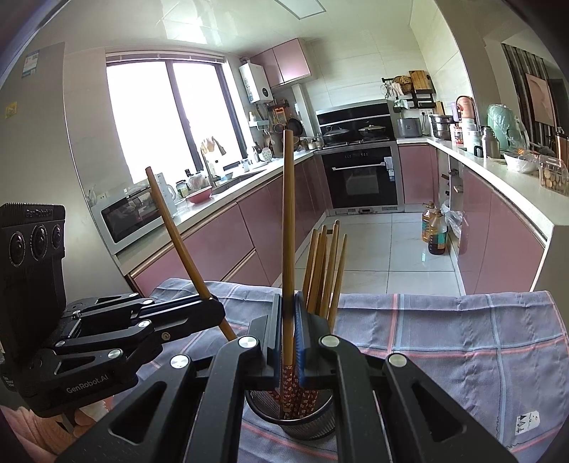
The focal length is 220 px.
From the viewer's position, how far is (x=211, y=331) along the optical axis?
37.1cm

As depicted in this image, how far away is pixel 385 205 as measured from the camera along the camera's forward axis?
7.058 feet

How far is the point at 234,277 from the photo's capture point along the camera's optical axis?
45.86 inches

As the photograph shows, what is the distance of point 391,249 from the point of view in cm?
163.3

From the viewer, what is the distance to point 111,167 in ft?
3.122

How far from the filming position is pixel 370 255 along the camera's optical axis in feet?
5.449

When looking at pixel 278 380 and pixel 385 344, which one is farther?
pixel 385 344

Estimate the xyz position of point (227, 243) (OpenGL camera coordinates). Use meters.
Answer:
(-0.306, 0.019, -1.127)

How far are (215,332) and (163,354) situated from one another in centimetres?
11.9

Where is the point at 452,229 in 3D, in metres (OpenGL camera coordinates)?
(1.182, 0.124, -1.223)

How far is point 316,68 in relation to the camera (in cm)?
203.6

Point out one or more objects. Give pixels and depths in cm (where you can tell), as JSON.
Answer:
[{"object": "checked cloth", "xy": [444, 338], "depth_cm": 21.9}, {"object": "bright window", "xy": [156, 118]}, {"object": "mesh holder", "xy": [305, 420]}]

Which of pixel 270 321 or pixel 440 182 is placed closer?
pixel 270 321

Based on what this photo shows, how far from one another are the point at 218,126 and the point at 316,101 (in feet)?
4.218

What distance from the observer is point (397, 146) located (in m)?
1.753

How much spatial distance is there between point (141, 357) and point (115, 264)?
66.0 centimetres

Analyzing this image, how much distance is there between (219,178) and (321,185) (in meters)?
1.171

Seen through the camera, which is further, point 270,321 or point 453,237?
point 453,237
